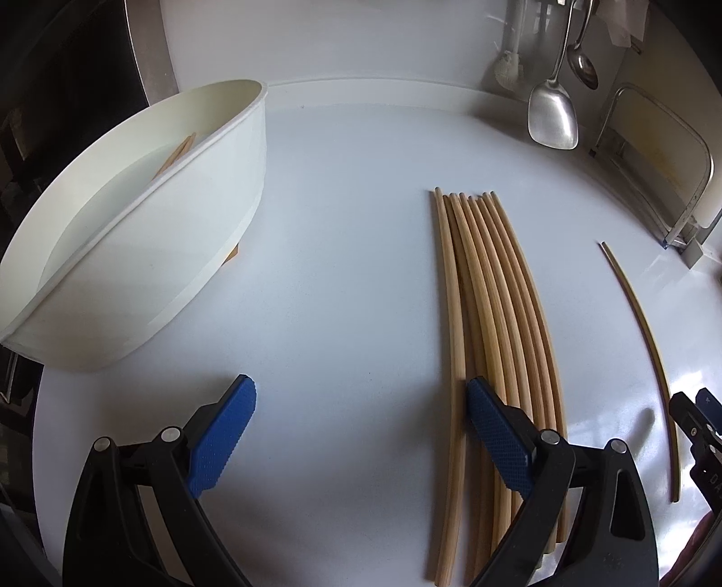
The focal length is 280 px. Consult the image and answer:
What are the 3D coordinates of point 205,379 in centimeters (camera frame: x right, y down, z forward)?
(-7.7, 3.8, 11.7)

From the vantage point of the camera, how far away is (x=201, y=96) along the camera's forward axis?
0.189 metres

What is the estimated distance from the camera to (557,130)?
237mm

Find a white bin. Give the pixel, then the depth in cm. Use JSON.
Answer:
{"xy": [135, 235], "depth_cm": 7.5}

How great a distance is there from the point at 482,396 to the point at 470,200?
0.147 metres

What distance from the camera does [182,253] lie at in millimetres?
106

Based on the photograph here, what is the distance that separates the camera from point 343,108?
30.1cm

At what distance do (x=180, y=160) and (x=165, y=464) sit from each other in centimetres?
10.2

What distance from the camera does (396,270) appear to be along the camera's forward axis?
0.505ft

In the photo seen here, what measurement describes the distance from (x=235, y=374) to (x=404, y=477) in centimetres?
8.9

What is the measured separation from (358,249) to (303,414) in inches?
3.82

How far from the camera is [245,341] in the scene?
13.0 centimetres

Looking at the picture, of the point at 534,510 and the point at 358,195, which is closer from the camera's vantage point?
the point at 534,510

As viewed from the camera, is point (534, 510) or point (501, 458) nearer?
point (534, 510)

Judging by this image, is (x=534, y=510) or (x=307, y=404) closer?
(x=534, y=510)

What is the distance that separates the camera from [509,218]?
0.602 feet

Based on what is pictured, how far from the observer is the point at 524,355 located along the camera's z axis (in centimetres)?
12.3

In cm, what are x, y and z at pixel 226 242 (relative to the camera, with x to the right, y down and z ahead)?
(-7.4, -3.3, 13.7)
